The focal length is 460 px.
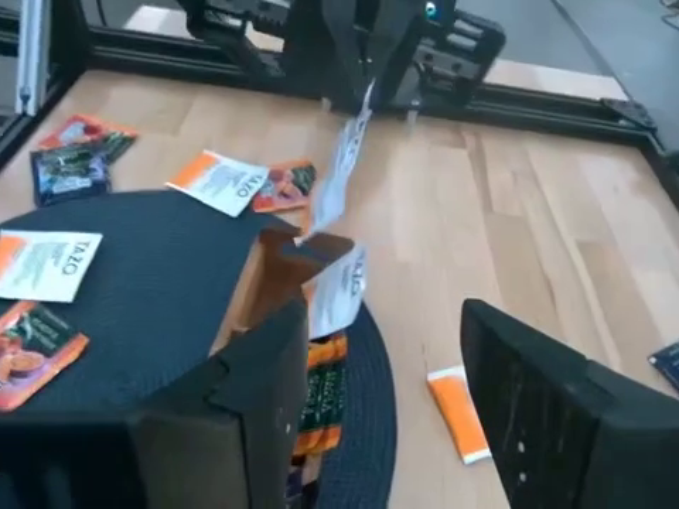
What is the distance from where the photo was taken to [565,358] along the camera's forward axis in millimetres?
75

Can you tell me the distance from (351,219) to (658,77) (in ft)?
10.607

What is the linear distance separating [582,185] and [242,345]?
1.812 feet

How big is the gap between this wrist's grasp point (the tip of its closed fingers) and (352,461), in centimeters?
22.3

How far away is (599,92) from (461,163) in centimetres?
31.3

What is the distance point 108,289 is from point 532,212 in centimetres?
41.5

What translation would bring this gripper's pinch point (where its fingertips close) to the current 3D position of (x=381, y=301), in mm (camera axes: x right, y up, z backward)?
(24, -22, -279)

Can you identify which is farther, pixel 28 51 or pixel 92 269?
pixel 28 51

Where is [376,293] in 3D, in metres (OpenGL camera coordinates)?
(0.032, -0.033, -0.393)

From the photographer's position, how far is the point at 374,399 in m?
0.329

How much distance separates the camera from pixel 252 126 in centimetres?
52.6

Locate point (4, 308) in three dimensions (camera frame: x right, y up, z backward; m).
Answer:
(-0.245, -0.040, -0.335)

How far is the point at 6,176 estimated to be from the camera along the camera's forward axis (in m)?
0.428

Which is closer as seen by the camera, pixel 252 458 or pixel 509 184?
pixel 252 458

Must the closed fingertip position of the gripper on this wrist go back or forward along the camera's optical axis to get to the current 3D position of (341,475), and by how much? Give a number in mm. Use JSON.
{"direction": "forward", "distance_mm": 183}

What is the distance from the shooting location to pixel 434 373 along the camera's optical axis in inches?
13.71

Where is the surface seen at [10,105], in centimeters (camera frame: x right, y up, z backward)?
(-36.8, 16.7, -51.0)

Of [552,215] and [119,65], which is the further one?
[119,65]

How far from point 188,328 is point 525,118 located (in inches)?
19.09

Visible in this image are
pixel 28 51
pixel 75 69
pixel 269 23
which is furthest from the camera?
pixel 75 69

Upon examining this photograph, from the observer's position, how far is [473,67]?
306 millimetres

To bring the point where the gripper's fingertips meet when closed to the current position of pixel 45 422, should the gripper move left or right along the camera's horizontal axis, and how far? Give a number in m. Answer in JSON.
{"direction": "left", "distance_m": 0.034}

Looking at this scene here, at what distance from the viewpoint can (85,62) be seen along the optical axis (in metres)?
0.555

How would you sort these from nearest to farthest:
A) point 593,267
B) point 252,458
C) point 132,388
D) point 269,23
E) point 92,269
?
point 252,458
point 269,23
point 132,388
point 92,269
point 593,267

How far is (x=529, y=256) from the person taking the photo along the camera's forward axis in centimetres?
44.5

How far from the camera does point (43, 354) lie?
0.315m

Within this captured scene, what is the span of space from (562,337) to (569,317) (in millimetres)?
25
